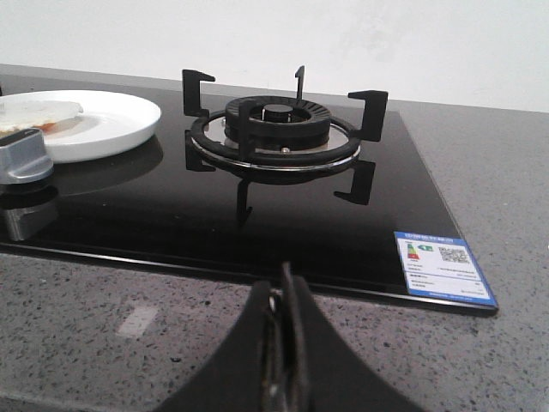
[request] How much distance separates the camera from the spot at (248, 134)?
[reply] 37.8 centimeters.
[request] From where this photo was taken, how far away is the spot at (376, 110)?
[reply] Roughly 41.1 centimeters.
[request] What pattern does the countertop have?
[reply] It has a fine speckled pattern, like granite.
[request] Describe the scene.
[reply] A black gas cooktop with a round burner and pan supports sits in a speckled grey counter. A white plate holding something pale rests on its left side, next to a silvery object at the edge of the view. Dark, blurry gripper parts show at the bottom.
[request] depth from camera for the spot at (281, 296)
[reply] It's roughly 10.3 centimeters from the lens.
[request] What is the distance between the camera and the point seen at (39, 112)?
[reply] It's 40.1 centimeters away.
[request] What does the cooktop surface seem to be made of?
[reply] It seems to be made of glossy black glass.
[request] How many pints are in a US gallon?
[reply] Eight pints
